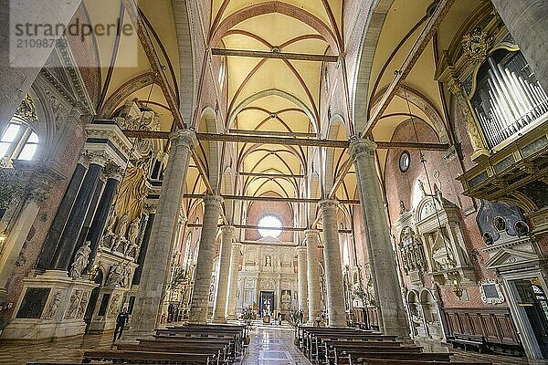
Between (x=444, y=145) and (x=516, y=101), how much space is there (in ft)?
11.8

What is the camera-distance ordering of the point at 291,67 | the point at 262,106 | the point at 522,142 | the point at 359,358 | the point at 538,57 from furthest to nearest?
the point at 262,106 → the point at 291,67 → the point at 522,142 → the point at 359,358 → the point at 538,57

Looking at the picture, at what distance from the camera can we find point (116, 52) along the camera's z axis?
10.8 metres

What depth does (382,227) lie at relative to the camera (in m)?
8.38

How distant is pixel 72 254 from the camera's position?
29.9 feet

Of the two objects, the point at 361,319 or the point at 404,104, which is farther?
the point at 361,319

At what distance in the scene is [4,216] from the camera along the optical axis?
7871 millimetres

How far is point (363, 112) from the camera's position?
10.6m

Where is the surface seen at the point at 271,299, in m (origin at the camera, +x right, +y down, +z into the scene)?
(-0.26, 13.40, 30.50)

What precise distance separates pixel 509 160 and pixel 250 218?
29591mm

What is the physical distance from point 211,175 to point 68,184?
7214 millimetres

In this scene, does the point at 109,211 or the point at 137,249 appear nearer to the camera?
the point at 109,211

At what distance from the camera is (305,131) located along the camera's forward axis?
21844mm

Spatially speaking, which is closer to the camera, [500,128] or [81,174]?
[500,128]

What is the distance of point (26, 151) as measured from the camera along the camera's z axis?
427 inches

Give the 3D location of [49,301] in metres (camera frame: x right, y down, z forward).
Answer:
(-6.83, 3.63, 8.14)

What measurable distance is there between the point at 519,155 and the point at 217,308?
1604 centimetres

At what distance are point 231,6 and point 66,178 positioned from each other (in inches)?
428

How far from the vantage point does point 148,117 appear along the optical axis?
13.5 m

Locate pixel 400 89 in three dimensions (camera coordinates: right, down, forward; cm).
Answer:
(561, -411, 1184)

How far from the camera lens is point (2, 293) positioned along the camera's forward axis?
7270 millimetres

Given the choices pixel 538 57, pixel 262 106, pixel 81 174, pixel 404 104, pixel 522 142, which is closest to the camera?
pixel 538 57

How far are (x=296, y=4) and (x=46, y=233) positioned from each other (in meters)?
14.8
